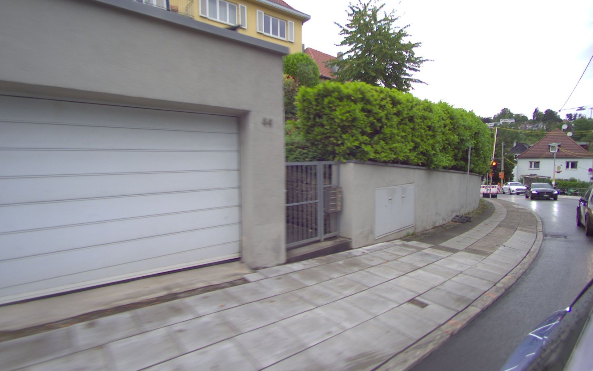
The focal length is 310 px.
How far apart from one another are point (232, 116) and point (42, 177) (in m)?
2.38

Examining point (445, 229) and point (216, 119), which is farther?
point (445, 229)

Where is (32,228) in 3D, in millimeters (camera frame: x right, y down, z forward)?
(-2687, 463, 3164)

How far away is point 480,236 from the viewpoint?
7874 millimetres

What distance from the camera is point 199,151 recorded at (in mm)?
4289

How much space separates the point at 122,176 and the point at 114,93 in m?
0.94

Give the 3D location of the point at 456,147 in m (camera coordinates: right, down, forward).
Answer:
(5.31, -1.07, 9.91)

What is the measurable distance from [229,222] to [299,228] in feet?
8.37

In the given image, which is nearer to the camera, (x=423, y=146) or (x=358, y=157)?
(x=358, y=157)

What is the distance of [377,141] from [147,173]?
443cm

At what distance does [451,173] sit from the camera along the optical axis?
396 inches

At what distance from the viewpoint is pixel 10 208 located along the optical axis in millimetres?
3053

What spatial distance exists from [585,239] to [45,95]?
467 inches

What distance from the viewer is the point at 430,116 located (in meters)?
7.91

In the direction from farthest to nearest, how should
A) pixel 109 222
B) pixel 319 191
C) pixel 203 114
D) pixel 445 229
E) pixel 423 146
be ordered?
pixel 445 229
pixel 423 146
pixel 319 191
pixel 203 114
pixel 109 222

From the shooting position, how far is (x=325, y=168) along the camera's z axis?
689 cm

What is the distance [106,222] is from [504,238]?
8.64 metres

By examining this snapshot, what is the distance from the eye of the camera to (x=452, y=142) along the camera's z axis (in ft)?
30.9

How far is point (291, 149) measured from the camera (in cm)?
794

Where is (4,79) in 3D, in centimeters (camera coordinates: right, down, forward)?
(-254, -87, 271)

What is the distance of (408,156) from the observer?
736 centimetres

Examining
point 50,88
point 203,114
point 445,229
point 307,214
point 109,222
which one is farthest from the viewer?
point 445,229

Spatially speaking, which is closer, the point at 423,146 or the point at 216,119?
the point at 216,119
